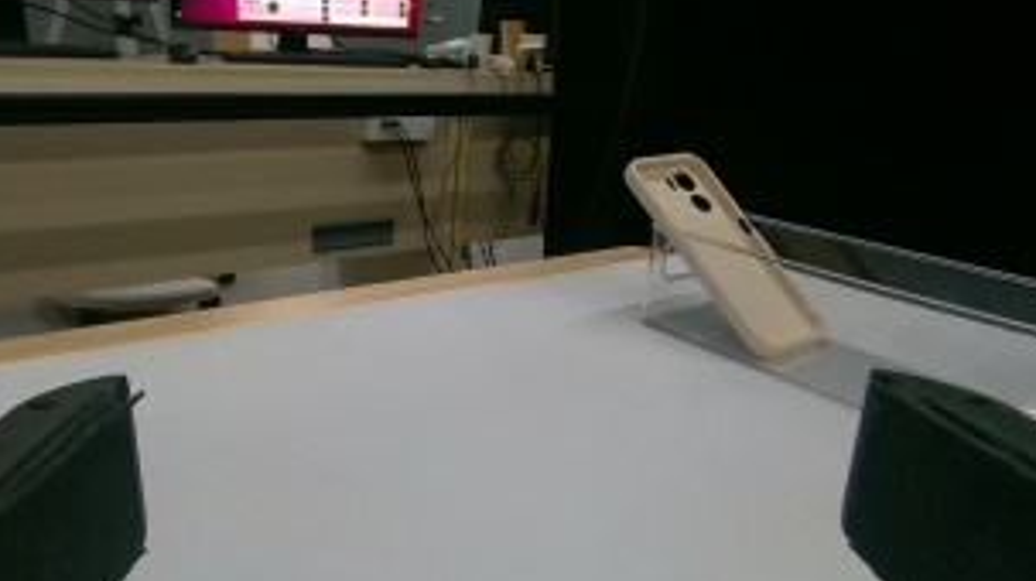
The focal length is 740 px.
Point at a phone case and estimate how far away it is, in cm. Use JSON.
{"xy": [688, 203], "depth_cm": 53.2}
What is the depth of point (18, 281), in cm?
139.0
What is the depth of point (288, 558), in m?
0.276
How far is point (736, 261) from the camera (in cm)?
49.1
